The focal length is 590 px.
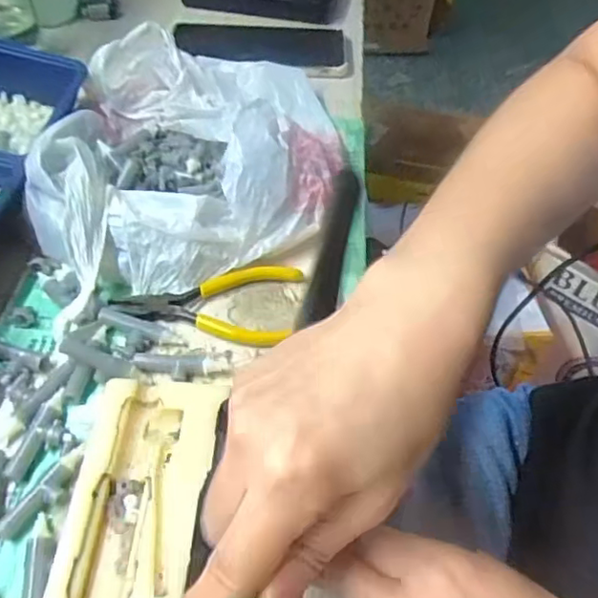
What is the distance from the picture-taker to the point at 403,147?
3.412ft

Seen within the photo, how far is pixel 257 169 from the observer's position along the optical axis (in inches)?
13.92

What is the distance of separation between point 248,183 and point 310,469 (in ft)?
0.72

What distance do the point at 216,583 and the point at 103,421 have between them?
0.13m

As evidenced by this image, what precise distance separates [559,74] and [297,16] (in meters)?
0.35

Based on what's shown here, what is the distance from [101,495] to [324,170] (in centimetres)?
23.3

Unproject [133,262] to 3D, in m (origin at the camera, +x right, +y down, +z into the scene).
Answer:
(-0.098, -0.022, 0.349)

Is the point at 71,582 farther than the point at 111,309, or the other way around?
the point at 111,309

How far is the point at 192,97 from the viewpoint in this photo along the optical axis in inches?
17.73

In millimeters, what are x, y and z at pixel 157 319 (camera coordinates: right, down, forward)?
(-81, 12, 340)

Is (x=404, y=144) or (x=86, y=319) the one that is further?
(x=404, y=144)

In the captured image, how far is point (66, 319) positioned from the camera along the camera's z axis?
319 mm

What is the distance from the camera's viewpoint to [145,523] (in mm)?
249

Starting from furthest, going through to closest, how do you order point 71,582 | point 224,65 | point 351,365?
point 224,65, point 71,582, point 351,365

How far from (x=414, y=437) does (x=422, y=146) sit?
3.021ft

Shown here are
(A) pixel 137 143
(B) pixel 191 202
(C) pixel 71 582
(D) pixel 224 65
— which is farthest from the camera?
(D) pixel 224 65

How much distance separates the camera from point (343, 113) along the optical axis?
487 millimetres

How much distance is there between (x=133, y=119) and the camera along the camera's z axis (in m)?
0.45

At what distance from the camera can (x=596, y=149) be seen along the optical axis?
0.27 metres

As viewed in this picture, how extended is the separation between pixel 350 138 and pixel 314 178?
0.11 metres

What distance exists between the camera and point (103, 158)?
1.277 feet

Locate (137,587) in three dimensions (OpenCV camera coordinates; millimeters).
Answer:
(-64, 114, 233)

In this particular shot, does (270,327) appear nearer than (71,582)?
No
